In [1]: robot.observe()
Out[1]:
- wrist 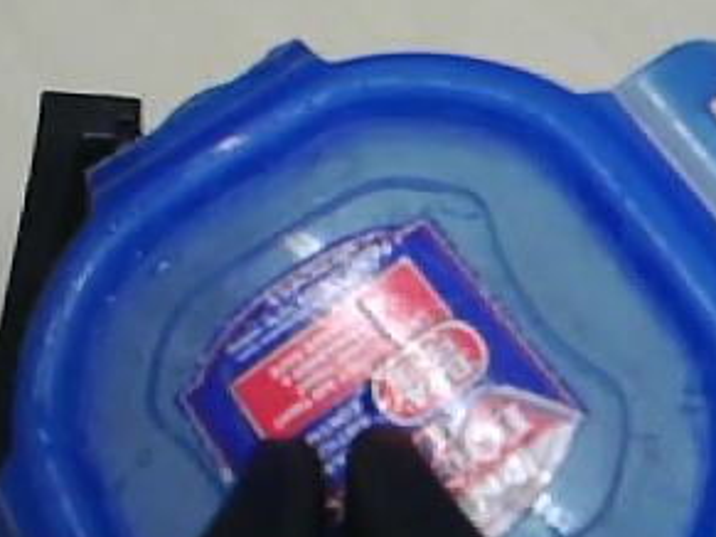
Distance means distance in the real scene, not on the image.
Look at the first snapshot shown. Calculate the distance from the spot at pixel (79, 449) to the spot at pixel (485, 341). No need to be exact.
Around 5 cm

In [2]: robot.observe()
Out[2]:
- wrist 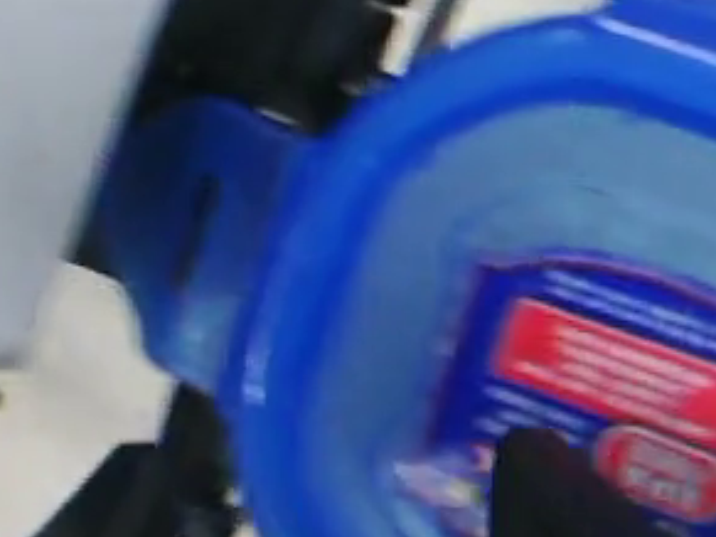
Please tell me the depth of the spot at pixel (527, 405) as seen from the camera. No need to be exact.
Around 13 cm

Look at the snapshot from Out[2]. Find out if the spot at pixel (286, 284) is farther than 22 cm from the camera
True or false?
False

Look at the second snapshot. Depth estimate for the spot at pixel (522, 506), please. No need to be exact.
Around 10 cm

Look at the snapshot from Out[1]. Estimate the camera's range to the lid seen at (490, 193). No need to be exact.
Around 14 cm

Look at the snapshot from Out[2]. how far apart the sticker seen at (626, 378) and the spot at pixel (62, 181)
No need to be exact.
Around 6 cm

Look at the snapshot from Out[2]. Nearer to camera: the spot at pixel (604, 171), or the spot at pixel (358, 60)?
The spot at pixel (604, 171)

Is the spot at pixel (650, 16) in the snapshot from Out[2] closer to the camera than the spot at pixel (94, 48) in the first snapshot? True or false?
True

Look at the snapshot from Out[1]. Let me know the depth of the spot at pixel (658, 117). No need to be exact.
Around 14 cm

